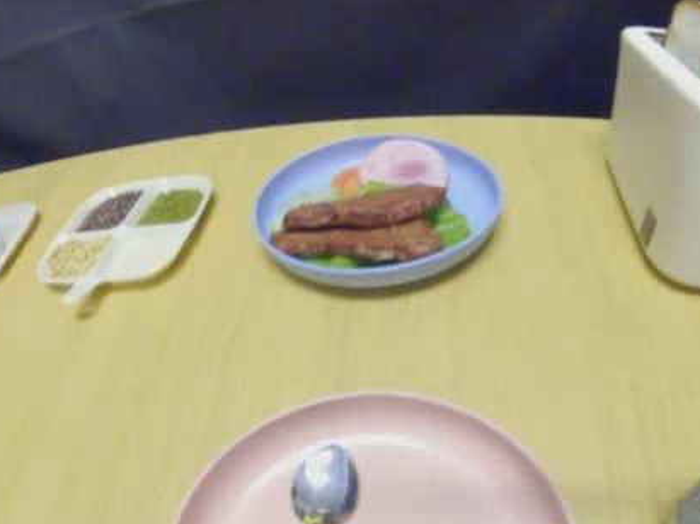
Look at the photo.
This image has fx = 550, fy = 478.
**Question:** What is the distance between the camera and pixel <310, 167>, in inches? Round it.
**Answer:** around 20 in

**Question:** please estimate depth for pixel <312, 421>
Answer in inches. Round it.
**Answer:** around 11 in

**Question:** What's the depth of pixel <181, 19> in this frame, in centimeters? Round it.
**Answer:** around 63 cm

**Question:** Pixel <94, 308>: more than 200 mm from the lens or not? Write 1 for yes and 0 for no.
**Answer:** 1

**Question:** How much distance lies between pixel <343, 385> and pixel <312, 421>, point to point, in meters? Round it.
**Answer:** around 0.05 m

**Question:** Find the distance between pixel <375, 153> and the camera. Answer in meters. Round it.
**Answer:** around 0.52 m

